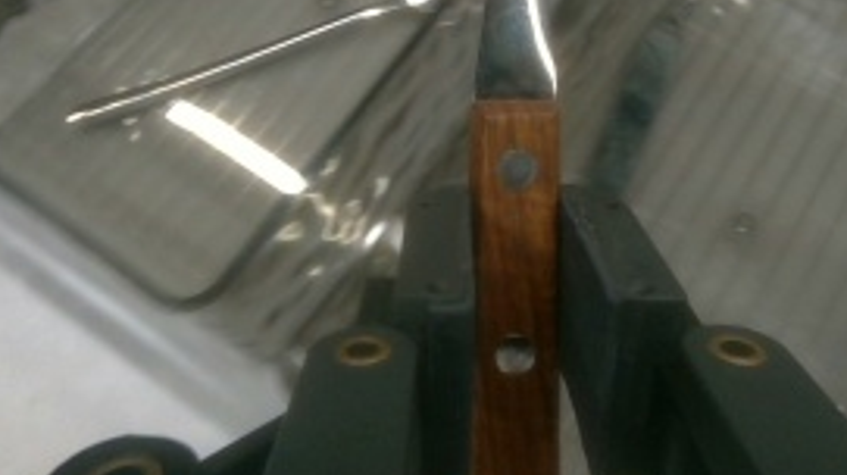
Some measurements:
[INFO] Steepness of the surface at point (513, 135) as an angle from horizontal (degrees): 26
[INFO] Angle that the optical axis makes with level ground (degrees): 69
